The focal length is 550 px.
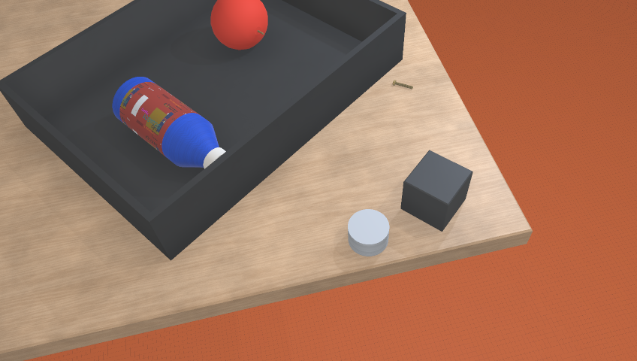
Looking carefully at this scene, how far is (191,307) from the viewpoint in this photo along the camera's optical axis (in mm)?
545

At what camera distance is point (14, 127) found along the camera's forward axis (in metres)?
0.708

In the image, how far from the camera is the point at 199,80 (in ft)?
2.419

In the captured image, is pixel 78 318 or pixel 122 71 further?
pixel 122 71

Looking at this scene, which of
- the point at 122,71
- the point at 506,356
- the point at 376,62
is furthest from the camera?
the point at 506,356

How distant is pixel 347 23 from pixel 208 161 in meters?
0.302

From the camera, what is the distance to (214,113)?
2.289 feet

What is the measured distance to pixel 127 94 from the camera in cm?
64.1

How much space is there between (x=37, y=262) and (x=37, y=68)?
0.243m

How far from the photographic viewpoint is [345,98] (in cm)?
67.8

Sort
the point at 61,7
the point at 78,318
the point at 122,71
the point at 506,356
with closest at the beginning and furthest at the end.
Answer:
the point at 78,318, the point at 122,71, the point at 61,7, the point at 506,356

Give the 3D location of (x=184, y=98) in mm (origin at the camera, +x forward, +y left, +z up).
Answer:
(718, 175, 107)

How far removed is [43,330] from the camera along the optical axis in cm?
53.9

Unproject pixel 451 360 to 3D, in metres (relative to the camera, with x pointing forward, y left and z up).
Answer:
(1.431, -0.345, -0.468)

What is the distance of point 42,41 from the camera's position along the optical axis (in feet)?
2.662

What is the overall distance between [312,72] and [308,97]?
0.130 m

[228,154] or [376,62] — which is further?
[376,62]

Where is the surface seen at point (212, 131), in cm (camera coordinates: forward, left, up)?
(62.2, 12.0, 5.5)

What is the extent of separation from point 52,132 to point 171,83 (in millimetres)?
186

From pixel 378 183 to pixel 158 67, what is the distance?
35.6cm

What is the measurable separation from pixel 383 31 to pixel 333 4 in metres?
0.126

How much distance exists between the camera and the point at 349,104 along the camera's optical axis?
0.695 meters

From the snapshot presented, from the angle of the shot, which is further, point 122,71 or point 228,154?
point 122,71
